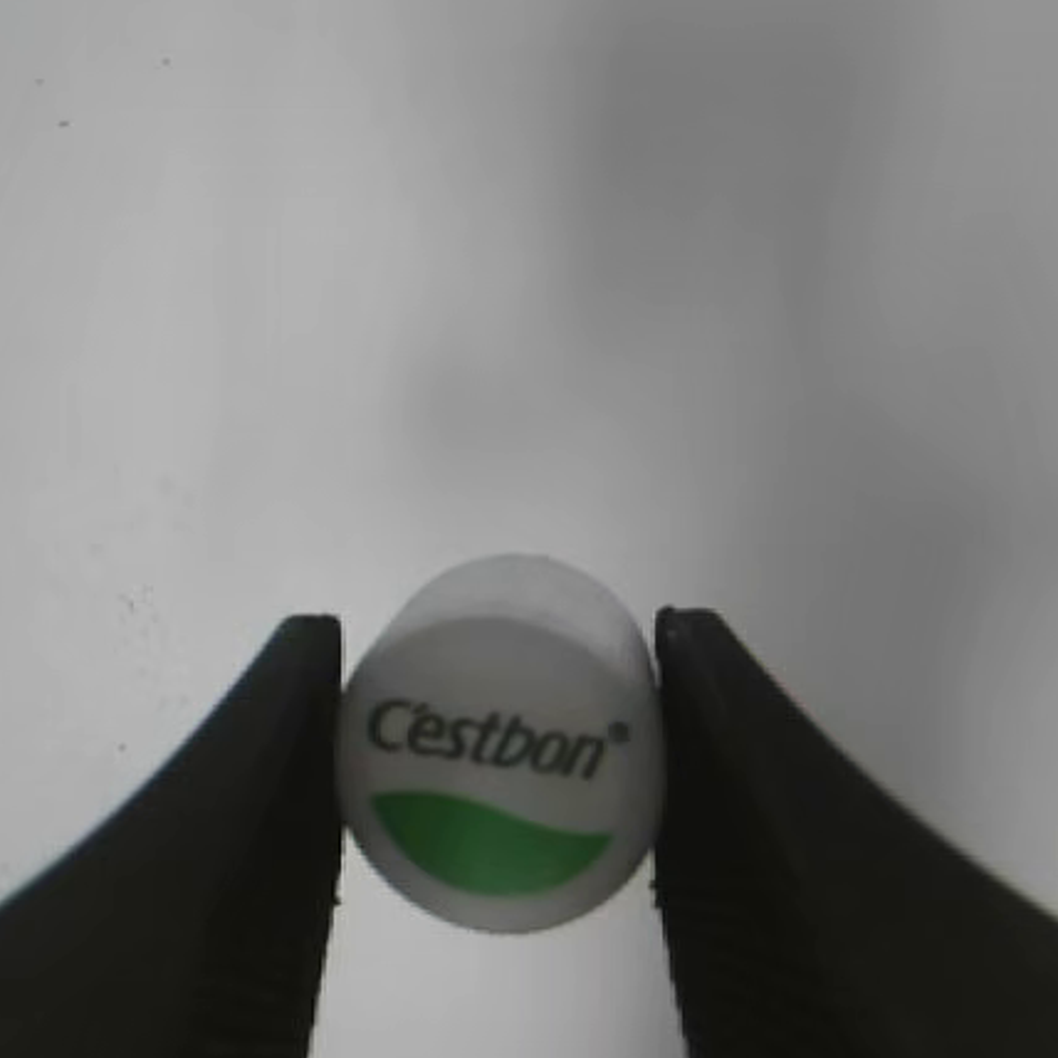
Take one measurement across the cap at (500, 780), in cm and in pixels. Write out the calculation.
Actual size ≈ 3.7 cm
Edge pixels: (500, 557), (500, 933)
Size in the image = 933 - 557 = 376 px
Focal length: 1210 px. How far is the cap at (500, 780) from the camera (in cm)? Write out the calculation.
Depth = focal length × actual size / size in the image = 1210 × 3.7 / 376 = 11.9 cm
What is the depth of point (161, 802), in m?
0.085
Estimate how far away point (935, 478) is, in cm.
20.7
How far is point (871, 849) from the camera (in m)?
0.078
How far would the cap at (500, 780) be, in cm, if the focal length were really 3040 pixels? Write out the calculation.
Depth = focal length × actual size / size in the image = 3040 × 3.7 / 376 = 29.9 cm
